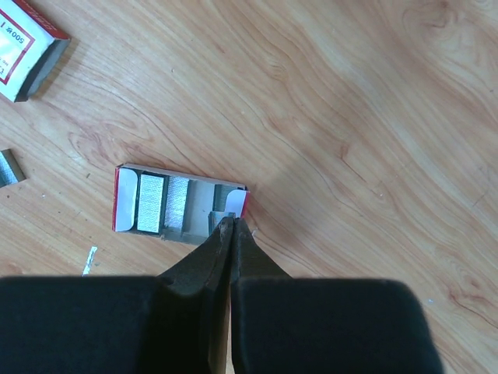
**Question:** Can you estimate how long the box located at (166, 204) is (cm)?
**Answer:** 6.9 centimetres.

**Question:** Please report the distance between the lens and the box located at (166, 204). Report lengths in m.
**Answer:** 0.169 metres.

